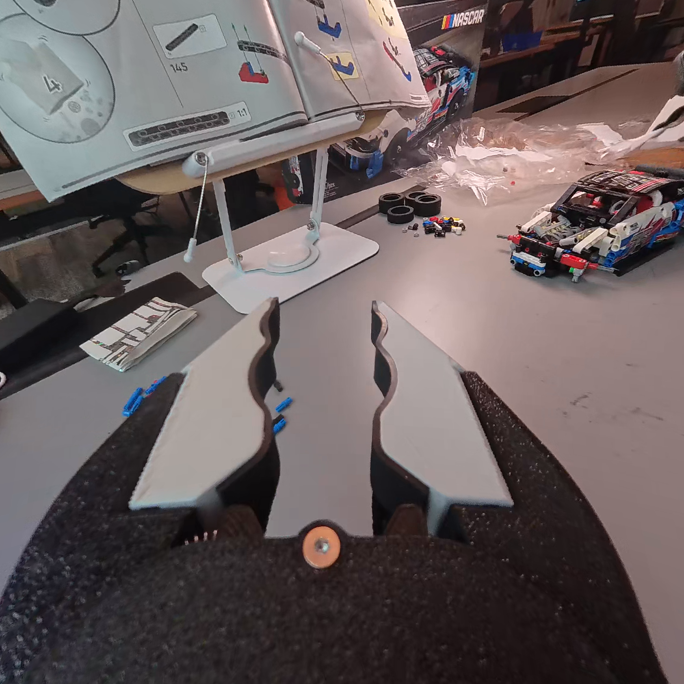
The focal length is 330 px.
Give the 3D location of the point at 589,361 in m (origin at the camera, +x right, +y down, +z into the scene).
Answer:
(0.206, 0.016, 0.279)

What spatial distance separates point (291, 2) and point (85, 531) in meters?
0.445

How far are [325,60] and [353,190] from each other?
0.323m

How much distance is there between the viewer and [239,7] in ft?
0.924

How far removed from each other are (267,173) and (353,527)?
2671 mm

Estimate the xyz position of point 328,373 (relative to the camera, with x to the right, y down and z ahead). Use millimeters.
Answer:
(-13, 29, 301)

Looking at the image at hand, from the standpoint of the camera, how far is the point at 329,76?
34.2 cm

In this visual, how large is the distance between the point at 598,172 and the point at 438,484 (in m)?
0.496

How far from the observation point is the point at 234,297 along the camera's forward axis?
0.412 m

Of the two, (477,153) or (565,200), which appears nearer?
(565,200)

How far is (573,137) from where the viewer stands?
2.003ft

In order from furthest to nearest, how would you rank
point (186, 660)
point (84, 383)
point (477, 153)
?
point (477, 153) > point (84, 383) > point (186, 660)

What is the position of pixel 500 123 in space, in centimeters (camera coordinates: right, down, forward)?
(31.3, -43.3, 65.0)

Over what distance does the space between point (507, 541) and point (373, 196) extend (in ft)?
2.155

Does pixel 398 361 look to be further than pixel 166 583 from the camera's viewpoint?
Yes

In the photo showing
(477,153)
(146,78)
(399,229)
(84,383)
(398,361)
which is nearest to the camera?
(398,361)

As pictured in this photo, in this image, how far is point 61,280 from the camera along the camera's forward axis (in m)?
2.127

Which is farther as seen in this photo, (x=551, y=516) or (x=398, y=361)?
(x=398, y=361)

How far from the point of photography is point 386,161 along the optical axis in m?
0.655

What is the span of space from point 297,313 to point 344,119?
0.718ft

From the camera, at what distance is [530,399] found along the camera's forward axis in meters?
0.258

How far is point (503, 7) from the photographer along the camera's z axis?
2.617 m

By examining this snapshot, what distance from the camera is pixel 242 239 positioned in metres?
0.552
